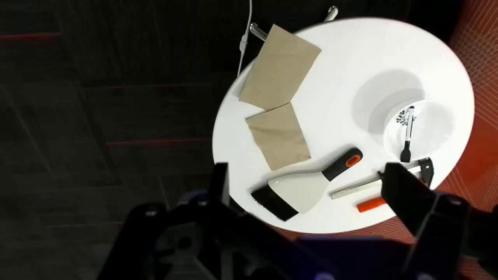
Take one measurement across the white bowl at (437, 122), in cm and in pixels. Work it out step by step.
Physical span ≈ 11.7 cm
Edge pixels: (398, 111), (437, 150)
Span in pixels = √((437 - 398)² + (150 - 111)²) = 55 px
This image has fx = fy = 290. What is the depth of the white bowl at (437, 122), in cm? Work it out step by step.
Depth = focal length × physical span / span in pixels = 290 × 11.7 / 55 = 61.7 cm
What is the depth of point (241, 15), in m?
1.201
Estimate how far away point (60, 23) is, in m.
1.221
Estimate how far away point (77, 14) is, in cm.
120.3
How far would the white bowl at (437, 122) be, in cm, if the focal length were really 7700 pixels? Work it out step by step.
Depth = focal length × physical span / span in pixels = 7700 × 11.7 / 55 = 1638.0 cm
